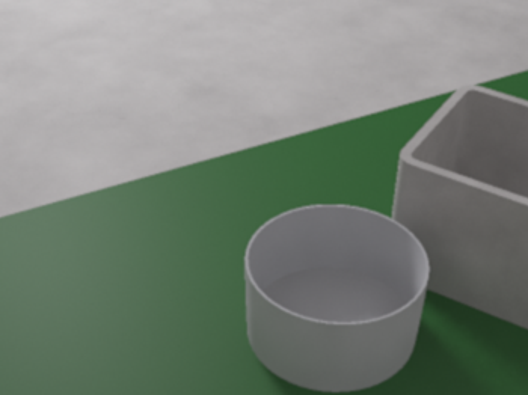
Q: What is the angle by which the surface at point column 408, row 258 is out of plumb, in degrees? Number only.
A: 1
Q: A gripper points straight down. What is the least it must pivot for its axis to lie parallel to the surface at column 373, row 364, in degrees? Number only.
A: 2
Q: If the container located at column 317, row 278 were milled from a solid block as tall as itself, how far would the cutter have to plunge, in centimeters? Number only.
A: 4.3
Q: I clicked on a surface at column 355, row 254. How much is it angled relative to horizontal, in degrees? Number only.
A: 88
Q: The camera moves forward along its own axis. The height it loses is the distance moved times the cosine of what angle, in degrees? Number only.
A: 54
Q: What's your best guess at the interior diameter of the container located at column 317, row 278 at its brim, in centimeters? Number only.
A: 8.9
